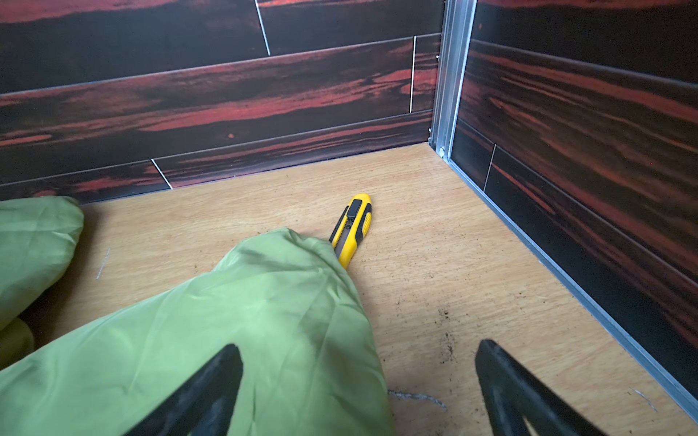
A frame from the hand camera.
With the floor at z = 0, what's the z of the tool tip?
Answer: approx. 0.103 metres
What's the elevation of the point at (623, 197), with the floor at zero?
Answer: approx. 0.061 metres
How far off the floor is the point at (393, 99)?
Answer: approx. 0.068 metres
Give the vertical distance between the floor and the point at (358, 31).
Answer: approx. 0.167 metres
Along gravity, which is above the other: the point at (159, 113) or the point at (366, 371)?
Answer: the point at (159, 113)
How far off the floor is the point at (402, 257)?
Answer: approx. 0.000 metres
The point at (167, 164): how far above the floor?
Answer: approx. 0.027 metres
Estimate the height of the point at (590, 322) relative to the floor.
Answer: approx. 0.000 metres
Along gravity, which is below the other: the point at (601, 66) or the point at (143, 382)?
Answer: the point at (143, 382)
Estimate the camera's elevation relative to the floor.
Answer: approx. 0.202 metres
